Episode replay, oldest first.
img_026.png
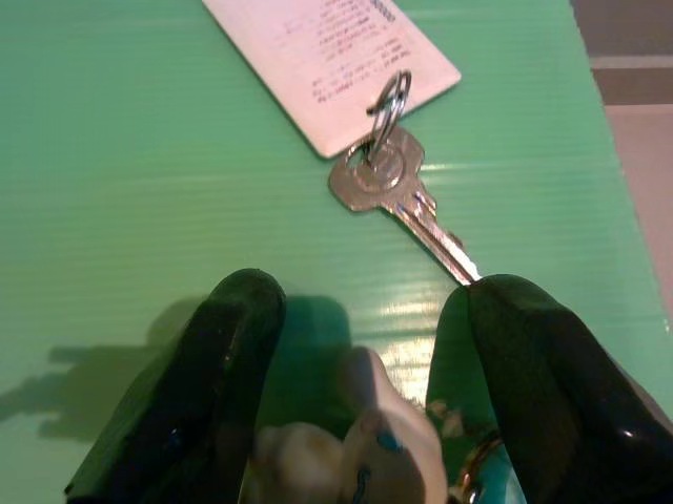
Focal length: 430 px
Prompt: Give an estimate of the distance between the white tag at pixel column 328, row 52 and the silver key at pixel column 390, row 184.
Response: About 51 millimetres, straight-line.

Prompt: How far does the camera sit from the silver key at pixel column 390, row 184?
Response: Looks like 120 millimetres.

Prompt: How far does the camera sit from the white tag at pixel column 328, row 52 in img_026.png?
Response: Estimated at 136 millimetres.

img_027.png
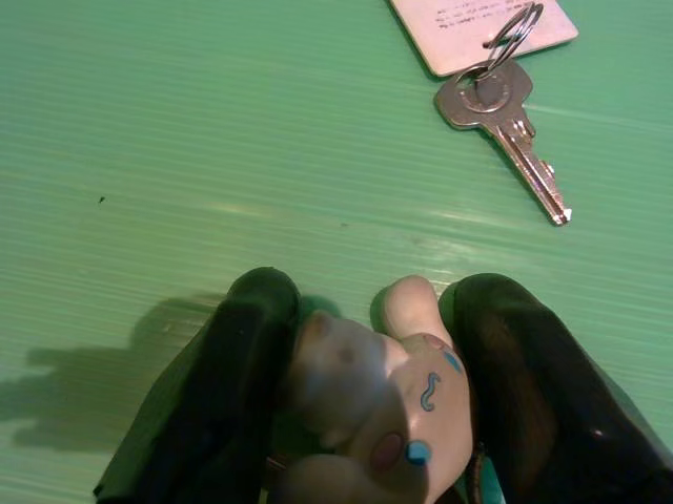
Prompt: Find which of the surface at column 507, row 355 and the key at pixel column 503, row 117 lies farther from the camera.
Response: My answer is the key at pixel column 503, row 117.

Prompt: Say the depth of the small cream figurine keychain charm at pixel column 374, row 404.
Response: 77 millimetres from the camera.

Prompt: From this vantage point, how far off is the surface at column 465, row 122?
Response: Approximately 124 millimetres.

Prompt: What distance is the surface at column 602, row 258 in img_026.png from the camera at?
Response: It's about 118 millimetres away.

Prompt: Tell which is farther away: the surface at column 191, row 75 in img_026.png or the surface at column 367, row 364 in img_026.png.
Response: The surface at column 191, row 75 in img_026.png lies farther out.

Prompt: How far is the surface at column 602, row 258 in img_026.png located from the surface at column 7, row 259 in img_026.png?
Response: It comes to 165 millimetres.

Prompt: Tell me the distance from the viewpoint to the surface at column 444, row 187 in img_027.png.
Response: Its depth is about 123 millimetres.

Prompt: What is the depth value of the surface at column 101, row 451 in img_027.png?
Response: 99 millimetres or so.

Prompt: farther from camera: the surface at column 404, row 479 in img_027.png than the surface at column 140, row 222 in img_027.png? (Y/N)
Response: N

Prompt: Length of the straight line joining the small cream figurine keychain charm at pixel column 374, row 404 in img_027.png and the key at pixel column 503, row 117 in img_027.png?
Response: Estimated: 92 millimetres.

